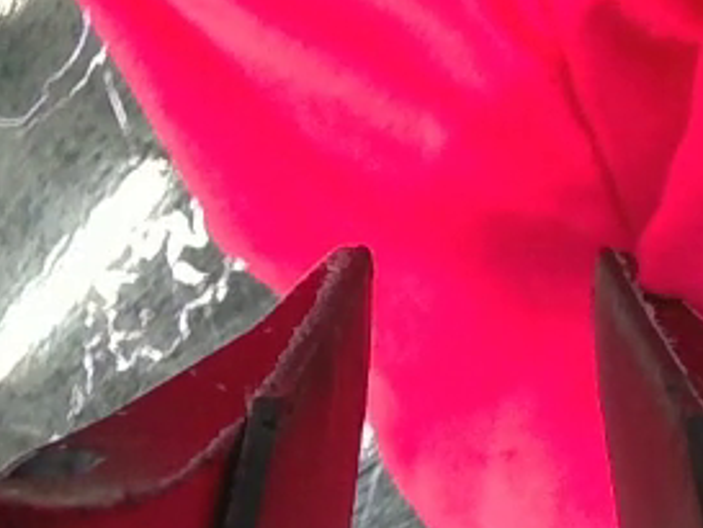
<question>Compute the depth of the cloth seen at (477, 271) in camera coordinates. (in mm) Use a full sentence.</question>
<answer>The range from the camera to the cloth seen at (477, 271) is 166 mm.</answer>
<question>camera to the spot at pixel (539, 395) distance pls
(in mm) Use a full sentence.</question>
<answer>The depth of the spot at pixel (539, 395) is 172 mm.</answer>
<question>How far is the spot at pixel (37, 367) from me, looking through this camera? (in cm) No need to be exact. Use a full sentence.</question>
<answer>Along the camera's viewing axis, the spot at pixel (37, 367) is 25 cm out.</answer>
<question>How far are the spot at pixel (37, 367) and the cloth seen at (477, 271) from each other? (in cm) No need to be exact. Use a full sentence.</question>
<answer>The distance separating the spot at pixel (37, 367) and the cloth seen at (477, 271) is roughly 13 cm.</answer>
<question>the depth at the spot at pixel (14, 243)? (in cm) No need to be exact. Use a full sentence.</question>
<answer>The estimated depth of the spot at pixel (14, 243) from the camera is 24 cm.</answer>
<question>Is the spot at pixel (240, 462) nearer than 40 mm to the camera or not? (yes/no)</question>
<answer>No.</answer>
